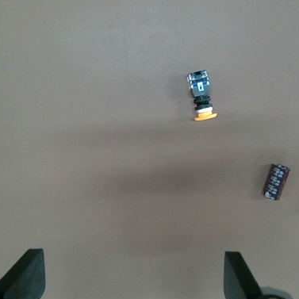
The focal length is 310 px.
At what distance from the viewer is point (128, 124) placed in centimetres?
54.7

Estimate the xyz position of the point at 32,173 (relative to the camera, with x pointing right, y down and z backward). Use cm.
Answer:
(-21.5, 4.4, -57.1)

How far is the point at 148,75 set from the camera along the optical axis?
52.6 cm

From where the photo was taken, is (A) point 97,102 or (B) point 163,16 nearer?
(B) point 163,16

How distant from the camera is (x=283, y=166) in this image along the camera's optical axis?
55.0 centimetres

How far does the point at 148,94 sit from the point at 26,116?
8.59 inches

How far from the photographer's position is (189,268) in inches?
24.15

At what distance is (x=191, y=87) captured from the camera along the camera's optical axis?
501 millimetres

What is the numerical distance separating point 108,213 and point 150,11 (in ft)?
1.21

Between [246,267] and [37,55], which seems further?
[37,55]

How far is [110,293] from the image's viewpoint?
0.63 metres

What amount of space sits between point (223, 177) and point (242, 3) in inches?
11.89

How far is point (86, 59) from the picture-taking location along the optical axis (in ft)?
1.71

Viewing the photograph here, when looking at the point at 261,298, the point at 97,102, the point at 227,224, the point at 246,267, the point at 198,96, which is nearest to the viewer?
the point at 261,298

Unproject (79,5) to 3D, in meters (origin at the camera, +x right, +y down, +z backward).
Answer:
(-0.116, -0.237, -0.501)

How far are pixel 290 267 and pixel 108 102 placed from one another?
1.590ft

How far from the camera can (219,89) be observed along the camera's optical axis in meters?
0.53
